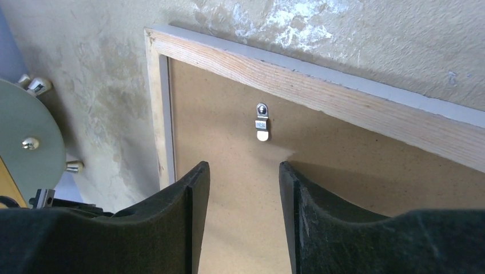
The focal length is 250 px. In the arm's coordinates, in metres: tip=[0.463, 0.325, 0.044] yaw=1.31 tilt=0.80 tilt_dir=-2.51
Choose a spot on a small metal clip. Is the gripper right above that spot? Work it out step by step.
Small metal clip: pixel (261, 108)
Spot straight below the gripper: (266, 152)
Gap right in the image ≈ -0.004 m
Gap up in the image ≈ 0.030 m
Image right, in the arm's axes = (cos(yaw), sin(yaw)) = (cos(1.31), sin(1.31)) = (0.258, 0.966)
Image up, in the arm's axes = (-sin(yaw), cos(yaw)) = (-0.966, 0.258)
Move = gap right × image right + gap up × image up = -0.004 × (0.258, 0.966) + 0.030 × (-0.966, 0.258) = (-0.030, 0.004) m
Target = tip + move = (0.463, 0.325) + (-0.030, 0.004) = (0.433, 0.329) m
Distance to move = √((-0.030)² + 0.004²) = 0.030 m
Lined up (within 0.02 m)? 0.030 ≥ 0.02, so no
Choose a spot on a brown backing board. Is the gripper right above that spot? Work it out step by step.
Brown backing board: pixel (384, 174)
Spot straight below the gripper: (266, 152)
Gap right in the image ≈ 0.070 m
Gap up in the image ≈ 0.008 m, after correcting for the viewing angle (in raw pixels, the point is below the landing spot)
Image right, in the arm's axes = (cos(yaw), sin(yaw)) = (cos(1.31), sin(1.31)) = (0.258, 0.966)
Image up, in the arm's axes = (-sin(yaw), cos(yaw)) = (-0.966, 0.258)
Move = gap right × image right + gap up × image up = 0.070 × (0.258, 0.966) + 0.008 × (-0.966, 0.258) = (0.010, 0.070) m
Target = tip + move = (0.463, 0.325) + (0.010, 0.070) = (0.473, 0.395) m
Distance to move = √(0.010² + 0.070²) = 0.071 m
Lined up (within 0.02 m)? 0.071 ≥ 0.02, so no
